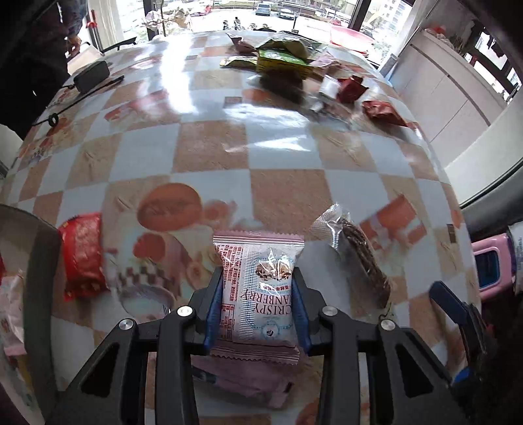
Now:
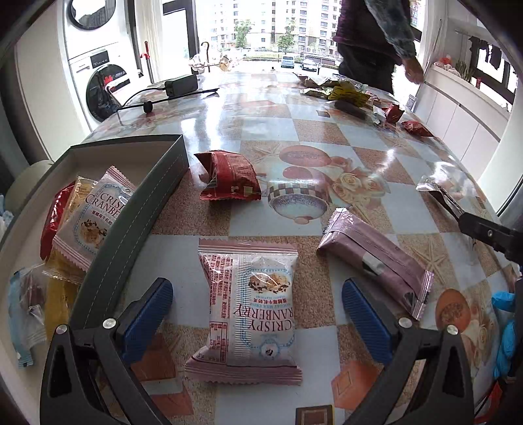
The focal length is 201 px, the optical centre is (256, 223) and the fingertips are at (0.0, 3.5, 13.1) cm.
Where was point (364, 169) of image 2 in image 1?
[251, 222]
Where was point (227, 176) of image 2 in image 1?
[72, 273]
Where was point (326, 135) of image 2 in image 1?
[216, 152]
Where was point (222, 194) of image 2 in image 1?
[77, 292]
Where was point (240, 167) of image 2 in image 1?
[83, 259]
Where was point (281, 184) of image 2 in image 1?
[129, 268]
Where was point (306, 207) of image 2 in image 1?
[151, 303]
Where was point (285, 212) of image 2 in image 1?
[131, 309]
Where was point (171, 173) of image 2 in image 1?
[39, 264]
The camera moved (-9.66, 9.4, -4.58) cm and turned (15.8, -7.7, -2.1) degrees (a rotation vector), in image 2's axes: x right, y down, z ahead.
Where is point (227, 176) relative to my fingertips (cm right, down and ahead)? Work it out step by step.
Same point in image 1: (72, 273)
Lens distortion: too large to triangulate
Depth by eye ≈ 14.2 cm
Right of the camera ≈ -2.2 cm
Down from the camera ≈ -3.4 cm
Offset = (right, down, depth) - fingertips = (-2.2, -3.4, 14.2) - (0.0, 3.5, 13.1) = (-2.2, -6.9, 1.1) cm
Is that point where the fingertips would close? no
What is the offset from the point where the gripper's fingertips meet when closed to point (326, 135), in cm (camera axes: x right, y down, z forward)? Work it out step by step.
Same point in image 1: (216, 152)
Lens distortion: too large to triangulate
Depth by eye ≈ 22.0 cm
Right of the camera ≈ 8.5 cm
Down from the camera ≈ -10.7 cm
Offset = (right, down, depth) - fingertips = (8.5, -10.7, 22.0) - (0.0, 3.5, 13.1) = (8.5, -14.2, 8.9) cm
Is that point where the fingertips would close? no
